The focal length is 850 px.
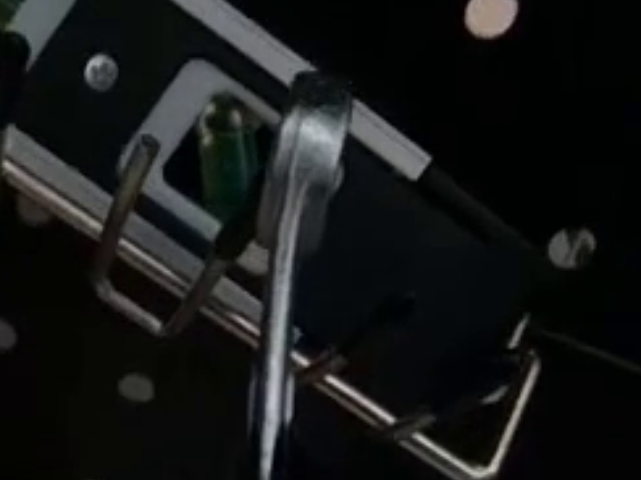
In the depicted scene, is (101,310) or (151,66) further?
(101,310)

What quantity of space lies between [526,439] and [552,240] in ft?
0.147

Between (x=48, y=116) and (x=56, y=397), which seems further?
(x=56, y=397)

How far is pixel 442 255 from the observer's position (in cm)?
16.9

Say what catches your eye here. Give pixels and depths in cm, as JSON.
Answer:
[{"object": "hook", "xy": [440, 418], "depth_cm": 18.5}]

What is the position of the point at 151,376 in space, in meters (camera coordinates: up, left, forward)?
(-0.030, 0.038, 0.187)

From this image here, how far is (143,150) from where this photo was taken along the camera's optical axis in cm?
16.2

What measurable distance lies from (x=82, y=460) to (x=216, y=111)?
0.093m

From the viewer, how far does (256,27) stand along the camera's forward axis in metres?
0.154

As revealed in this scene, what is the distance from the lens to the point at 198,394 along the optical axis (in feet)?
0.615

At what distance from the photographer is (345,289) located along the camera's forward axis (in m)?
0.172

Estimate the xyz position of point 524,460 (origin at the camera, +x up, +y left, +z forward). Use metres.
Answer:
(-0.047, -0.042, 0.189)

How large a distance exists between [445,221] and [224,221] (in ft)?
0.135

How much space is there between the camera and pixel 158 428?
0.192 meters

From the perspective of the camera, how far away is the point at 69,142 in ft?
0.530

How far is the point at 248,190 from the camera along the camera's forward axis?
164 millimetres

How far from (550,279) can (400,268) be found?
0.028 meters
